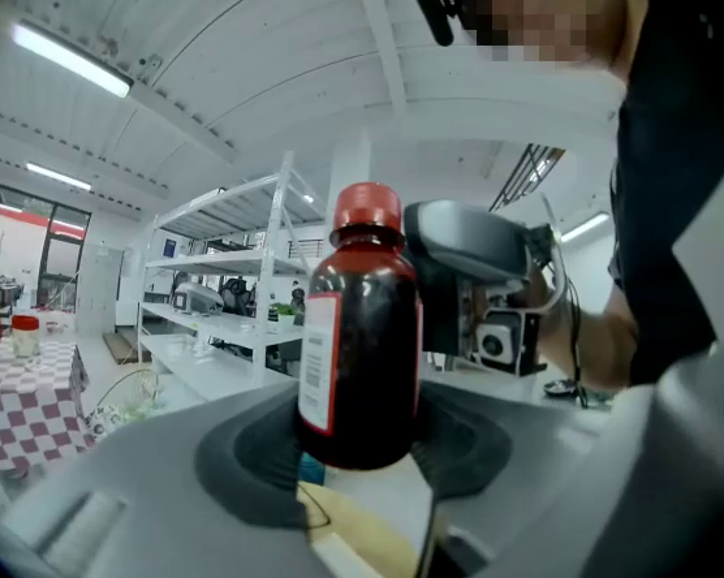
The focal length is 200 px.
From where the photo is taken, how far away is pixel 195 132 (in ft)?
4.066

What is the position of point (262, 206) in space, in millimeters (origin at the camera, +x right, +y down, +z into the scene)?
(-705, -590, 1227)

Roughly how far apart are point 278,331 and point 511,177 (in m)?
4.714

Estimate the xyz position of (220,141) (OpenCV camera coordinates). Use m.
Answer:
(-1.560, -1.655, 1.547)

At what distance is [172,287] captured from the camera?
3.733 metres

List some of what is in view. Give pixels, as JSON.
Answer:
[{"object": "bottle", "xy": [361, 344]}]

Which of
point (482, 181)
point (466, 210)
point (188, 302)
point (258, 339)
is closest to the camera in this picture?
point (466, 210)

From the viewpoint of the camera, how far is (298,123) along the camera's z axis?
1.502m

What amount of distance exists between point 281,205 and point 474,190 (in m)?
7.391

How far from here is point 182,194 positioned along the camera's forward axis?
2289 millimetres

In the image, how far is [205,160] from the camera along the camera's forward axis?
6.078 feet

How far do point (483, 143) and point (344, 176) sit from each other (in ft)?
17.203

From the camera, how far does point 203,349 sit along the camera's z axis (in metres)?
1.615

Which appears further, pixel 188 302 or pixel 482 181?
pixel 482 181

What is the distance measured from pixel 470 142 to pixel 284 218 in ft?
18.619

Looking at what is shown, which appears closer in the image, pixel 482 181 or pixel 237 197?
pixel 237 197

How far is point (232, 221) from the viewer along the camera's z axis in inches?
58.75

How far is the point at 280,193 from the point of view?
0.871 meters
